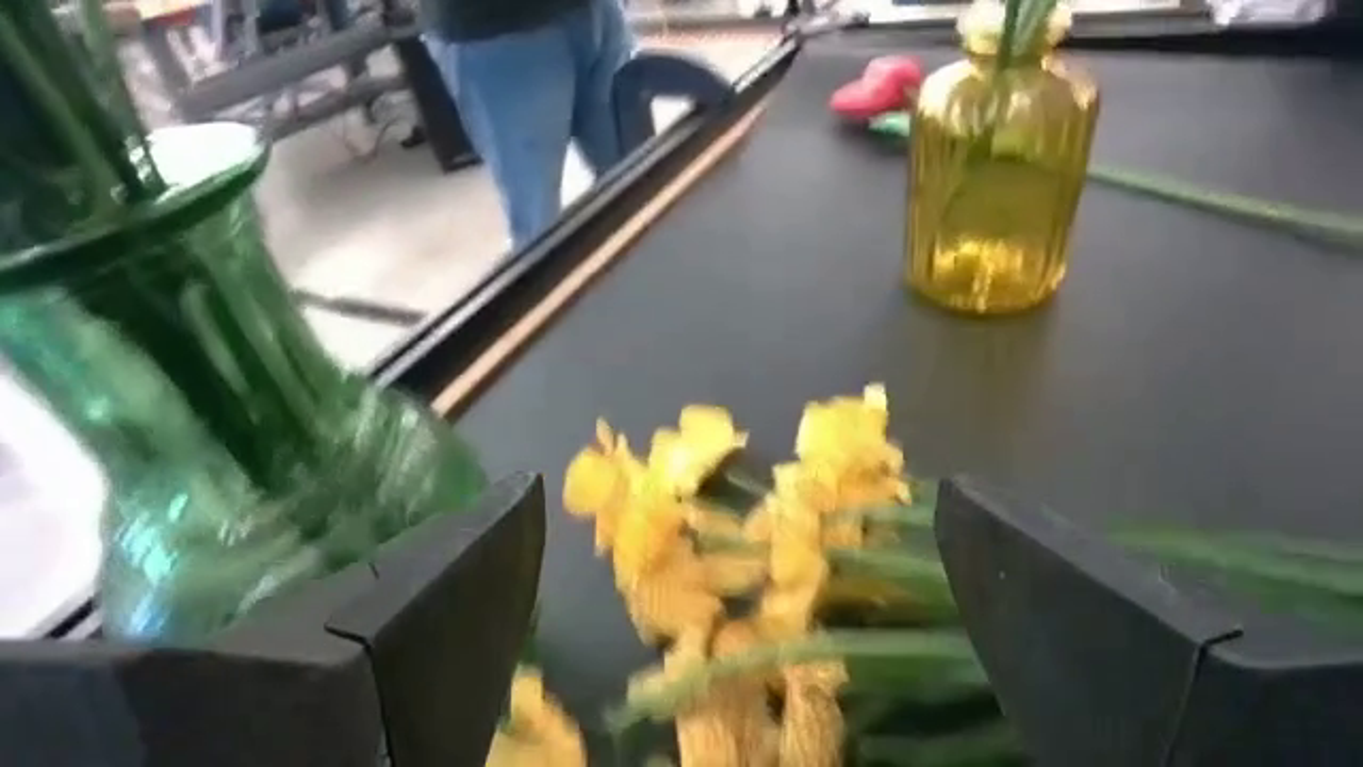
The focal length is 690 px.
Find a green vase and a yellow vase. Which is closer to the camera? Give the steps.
Green vase: pixel (277, 465), depth ~ 11.0 cm
Yellow vase: pixel (1006, 118), depth ~ 23.2 cm
Comparison: 11.0 < 23.2
Closer to the camera: green vase
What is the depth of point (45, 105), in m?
0.079
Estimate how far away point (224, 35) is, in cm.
295.6
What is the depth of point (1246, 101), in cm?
37.7
